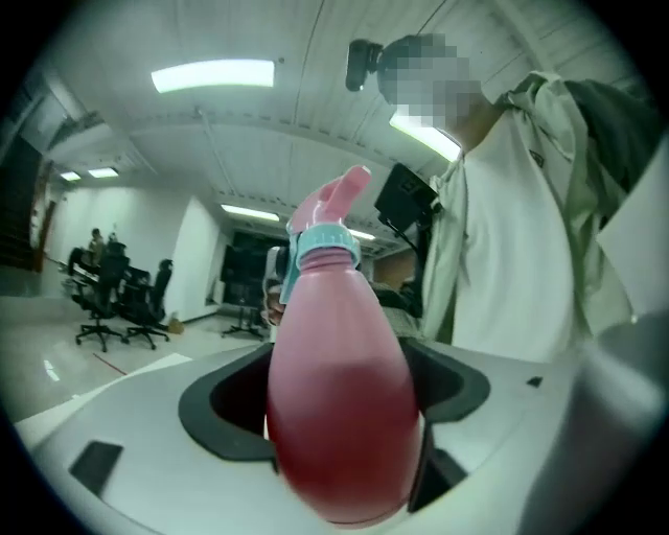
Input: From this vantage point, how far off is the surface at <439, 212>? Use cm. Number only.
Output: 52.6
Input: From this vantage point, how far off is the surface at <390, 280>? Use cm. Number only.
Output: 403.1
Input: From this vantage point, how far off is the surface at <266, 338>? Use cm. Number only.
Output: 269.6
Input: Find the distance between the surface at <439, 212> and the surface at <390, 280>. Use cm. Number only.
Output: 369.3
